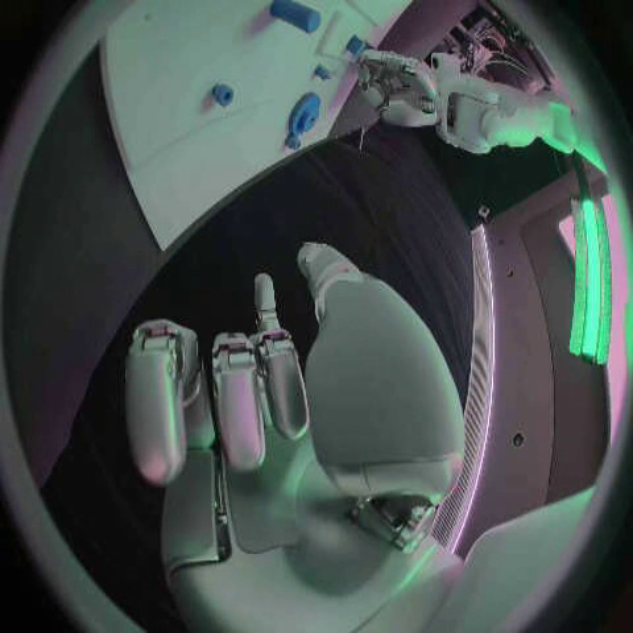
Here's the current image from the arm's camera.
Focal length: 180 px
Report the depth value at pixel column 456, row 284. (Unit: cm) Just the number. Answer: 135.8
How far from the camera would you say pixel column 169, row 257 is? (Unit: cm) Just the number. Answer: 19.9
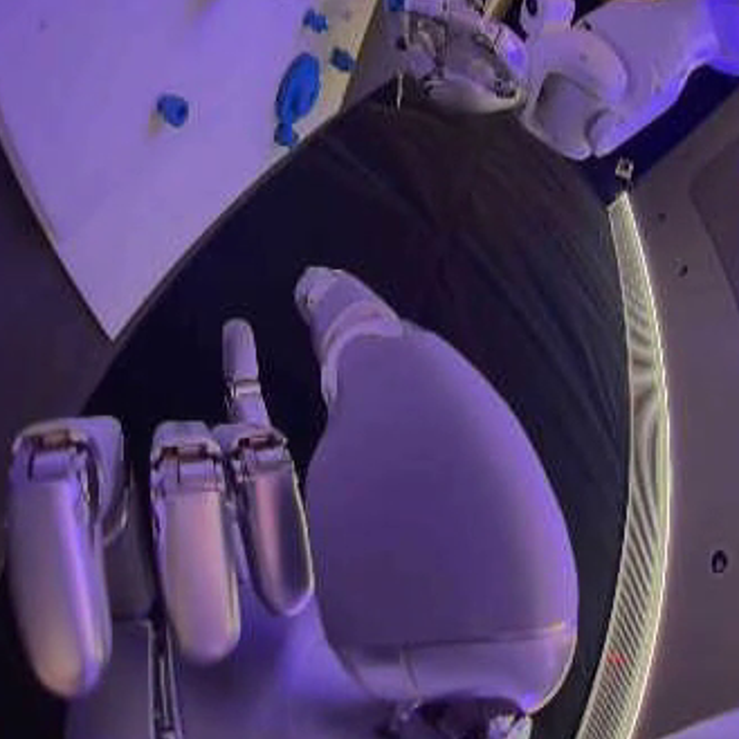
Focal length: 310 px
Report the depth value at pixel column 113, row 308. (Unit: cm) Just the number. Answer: 17.4
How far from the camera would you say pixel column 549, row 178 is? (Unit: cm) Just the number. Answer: 161.9
